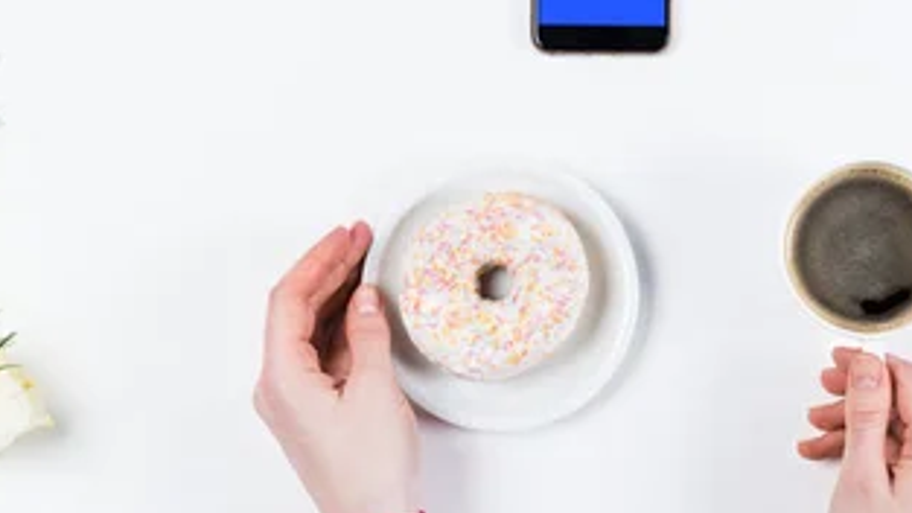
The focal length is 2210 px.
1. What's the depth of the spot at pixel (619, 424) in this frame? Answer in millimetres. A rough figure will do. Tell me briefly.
Roughly 1093 mm.
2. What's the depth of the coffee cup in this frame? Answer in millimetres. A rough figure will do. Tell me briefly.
The coffee cup sits about 1056 mm away.
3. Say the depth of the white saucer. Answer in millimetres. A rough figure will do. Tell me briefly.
Somewhere near 1076 mm.
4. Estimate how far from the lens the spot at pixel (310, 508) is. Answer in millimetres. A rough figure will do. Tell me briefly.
It's 1104 mm away.
